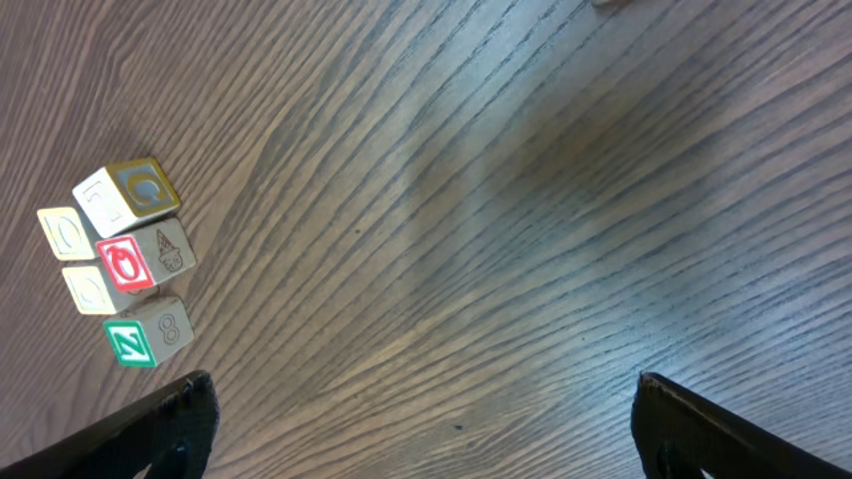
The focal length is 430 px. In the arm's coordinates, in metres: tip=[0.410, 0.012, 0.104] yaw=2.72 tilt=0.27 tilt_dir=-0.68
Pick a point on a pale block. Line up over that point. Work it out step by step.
Pale block: at (149, 331)
Spot straight below the gripper: (487, 232)
Gap right in the image ≈ -0.189 m
Gap up in the image ≈ -0.073 m
Image right, in the arm's axes = (cos(yaw), sin(yaw)) = (cos(2.72), sin(2.72)) = (-0.912, 0.409)
Image up, in the arm's axes = (-sin(yaw), cos(yaw)) = (-0.409, -0.912)
Move = gap right · image right + gap up · image up = -0.189 · (-0.912, 0.409) + (-0.073) · (-0.409, -0.912) = (0.202, -0.011) m
Target = tip + move = (0.410, 0.012) + (0.202, -0.011) = (0.612, 0.001) m
Length of the move = √(0.202² + (-0.011)²) = 0.202 m
Lined up to begin with (within 0.02 m)? 0.202 ≥ 0.02, so no
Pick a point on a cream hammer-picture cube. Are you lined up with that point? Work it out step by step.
Cream hammer-picture cube: at (125, 194)
Spot straight below the gripper: (487, 232)
Gap right in the image ≈ -0.176 m
Gap up in the image ≈ 0.011 m
Image right, in the arm's axes = (cos(yaw), sin(yaw)) = (cos(2.72), sin(2.72)) = (-0.912, 0.409)
Image up, in the arm's axes = (-sin(yaw), cos(yaw)) = (-0.409, -0.912)
Move = gap right · image right + gap up · image up = -0.176 · (-0.912, 0.409) + 0.011 · (-0.409, -0.912) = (0.156, -0.082) m
Target = tip + move = (0.410, 0.012) + (0.156, -0.082) = (0.566, -0.070) m
Length of the move = √(0.156² + (-0.082)²) = 0.176 m
Lined up (within 0.02 m)? 0.176 ≥ 0.02, so no
